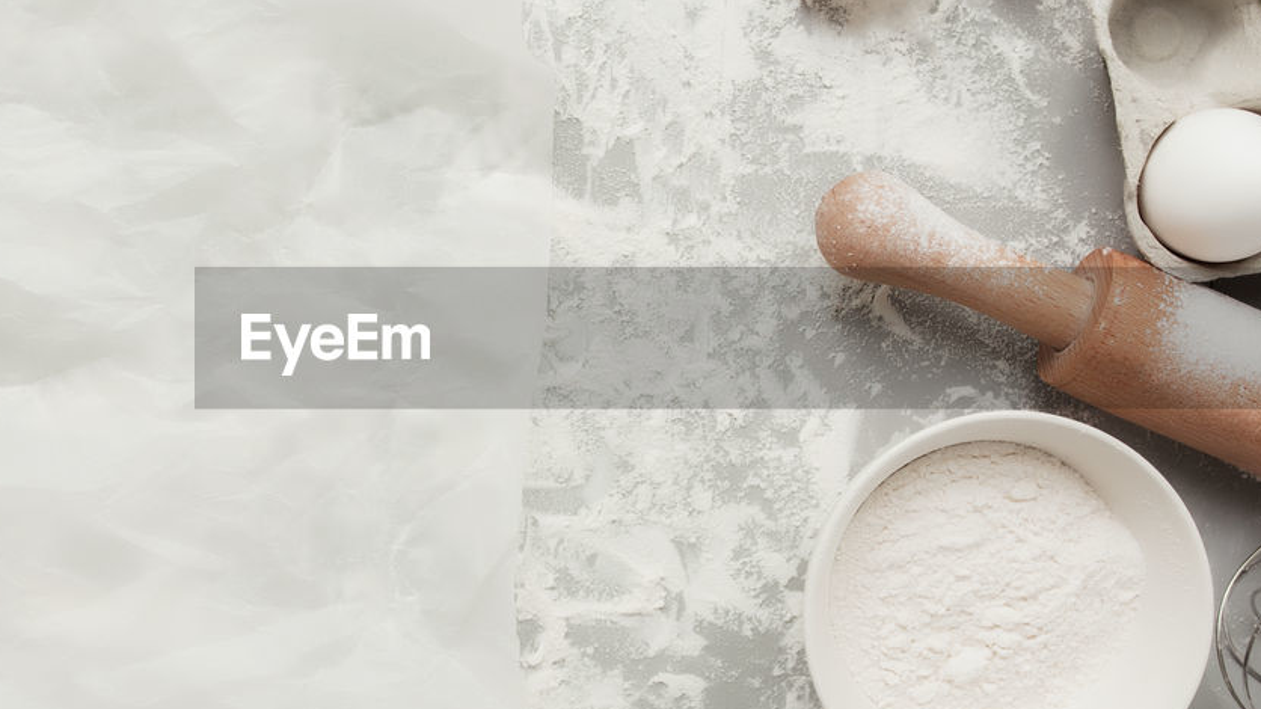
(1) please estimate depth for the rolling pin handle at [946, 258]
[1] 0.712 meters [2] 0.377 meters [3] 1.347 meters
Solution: 2
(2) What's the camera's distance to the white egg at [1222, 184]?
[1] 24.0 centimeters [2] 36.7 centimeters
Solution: 2
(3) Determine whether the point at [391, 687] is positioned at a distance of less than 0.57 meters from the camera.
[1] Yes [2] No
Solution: 1
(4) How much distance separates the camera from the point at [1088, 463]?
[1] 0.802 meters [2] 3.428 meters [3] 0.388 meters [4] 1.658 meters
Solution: 3
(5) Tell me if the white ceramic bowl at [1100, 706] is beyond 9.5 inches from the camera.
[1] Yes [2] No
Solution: 1
